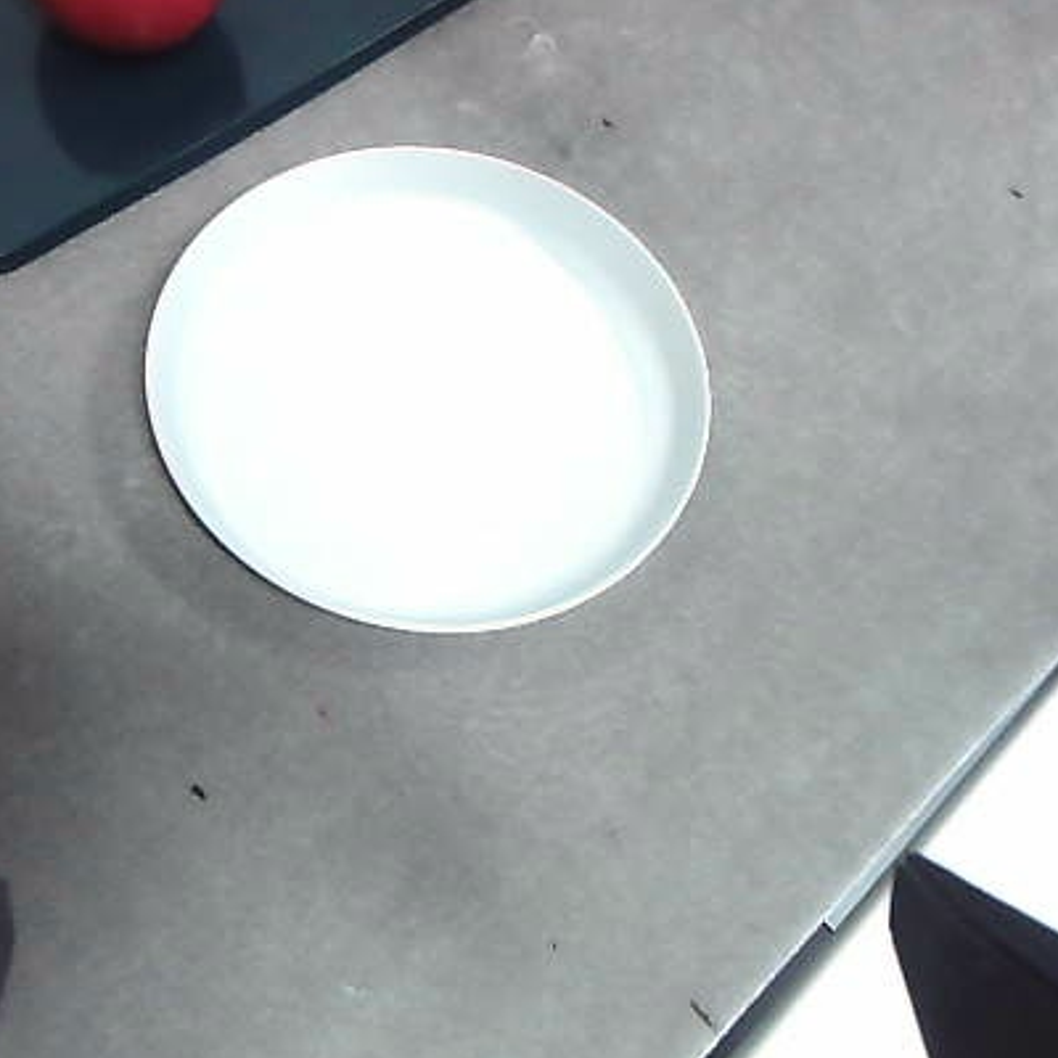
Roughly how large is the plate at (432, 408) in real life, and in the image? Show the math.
Actual span ≈ 18.8 cm
Edges: (149, 390), (707, 390)
Apparent span = 707 - 149 = 558 px
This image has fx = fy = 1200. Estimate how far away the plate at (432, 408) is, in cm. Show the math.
Depth = focal length · actual span / apparent span = 1200 · 18.8 / 558 = 40.4 cm
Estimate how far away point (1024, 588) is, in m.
0.418
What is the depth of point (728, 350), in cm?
44.1
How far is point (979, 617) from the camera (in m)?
0.411
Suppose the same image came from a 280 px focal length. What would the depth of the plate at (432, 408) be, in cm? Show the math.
Depth = focal length · actual span / apparent span = 280 · 18.8 / 558 = 9.4 cm
